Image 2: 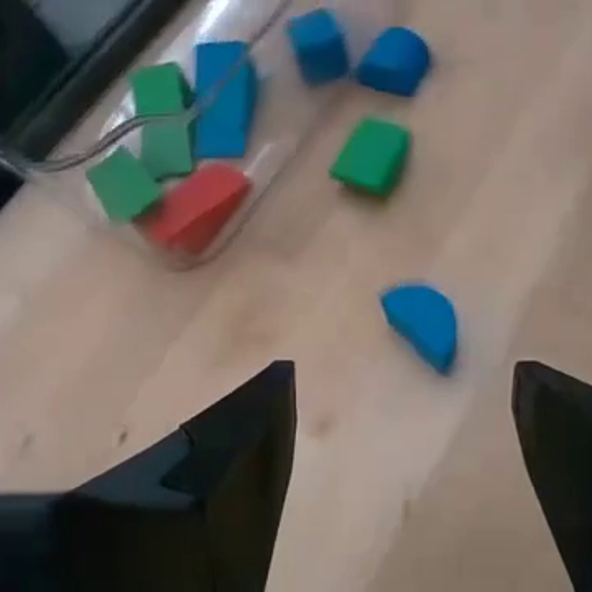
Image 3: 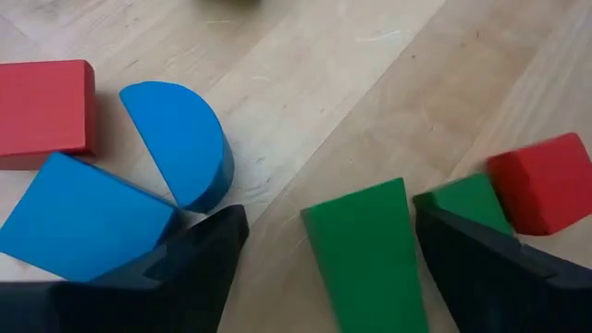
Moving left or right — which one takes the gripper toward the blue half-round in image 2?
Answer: right
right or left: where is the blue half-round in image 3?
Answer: left
